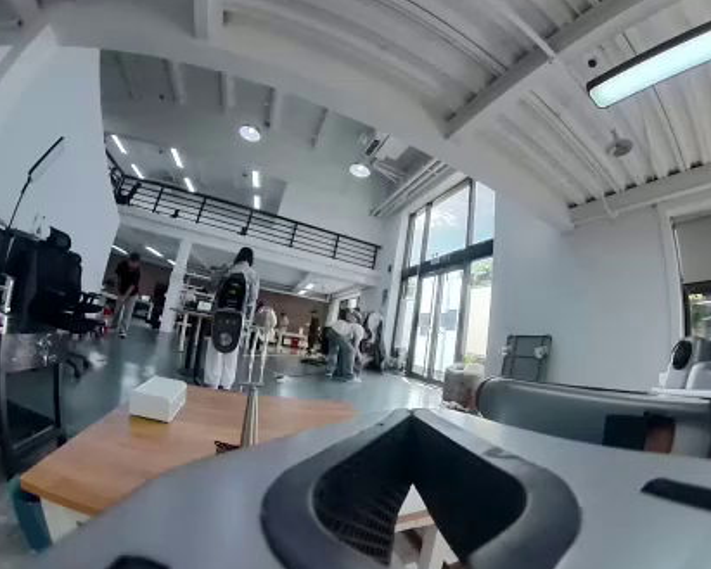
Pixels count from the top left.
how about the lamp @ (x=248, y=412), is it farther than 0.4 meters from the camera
yes

